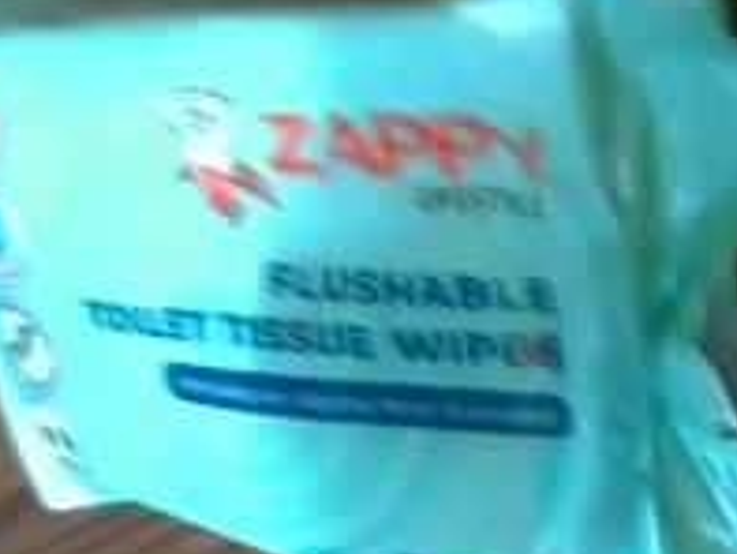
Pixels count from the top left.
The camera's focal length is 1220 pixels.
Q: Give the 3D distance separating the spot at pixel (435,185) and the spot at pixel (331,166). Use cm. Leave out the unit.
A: 1.1
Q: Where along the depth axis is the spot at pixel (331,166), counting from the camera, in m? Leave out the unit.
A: 0.119
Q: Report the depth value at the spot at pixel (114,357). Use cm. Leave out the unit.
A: 14.7
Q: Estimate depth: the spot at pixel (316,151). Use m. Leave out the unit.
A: 0.119
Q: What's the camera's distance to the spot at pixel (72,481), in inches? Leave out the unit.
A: 6.5
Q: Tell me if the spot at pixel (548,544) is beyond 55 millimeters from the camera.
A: yes
